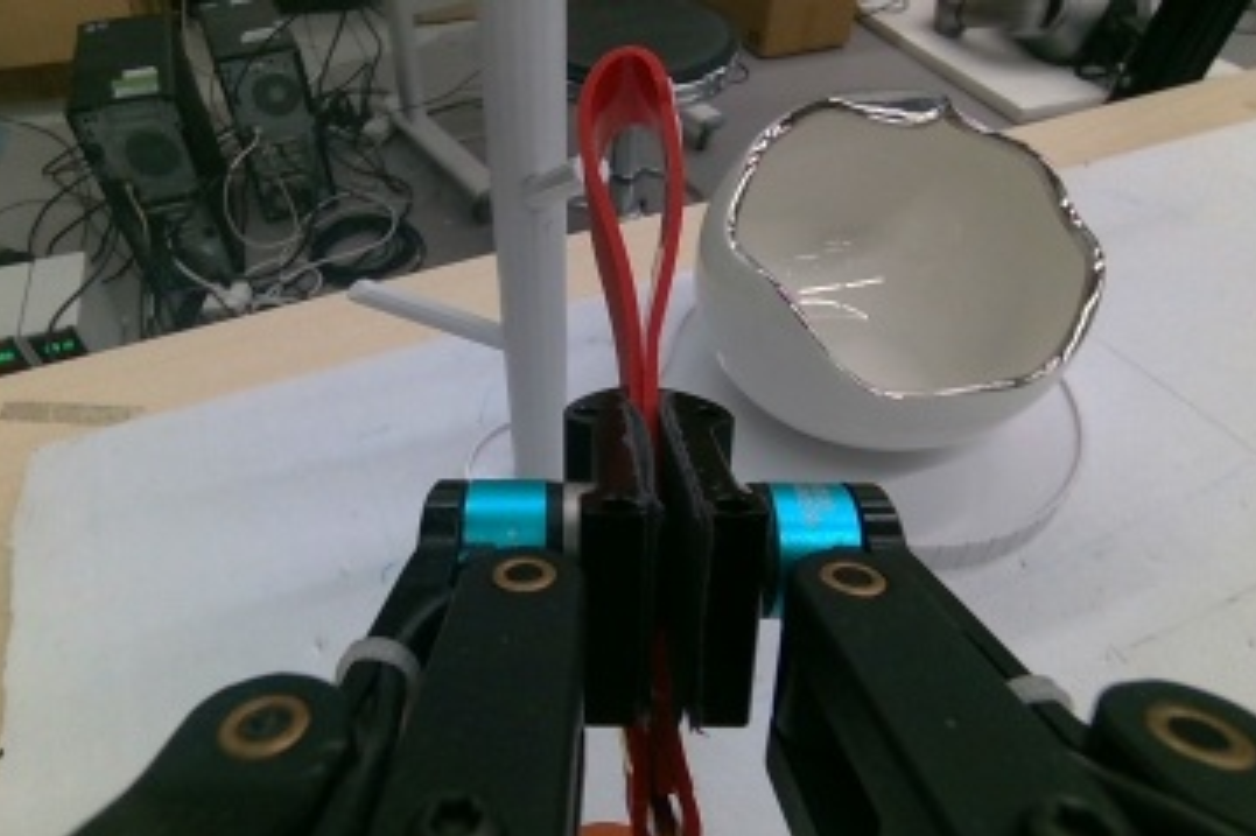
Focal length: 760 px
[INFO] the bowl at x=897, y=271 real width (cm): 12.6
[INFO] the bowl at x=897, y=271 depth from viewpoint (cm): 31.6
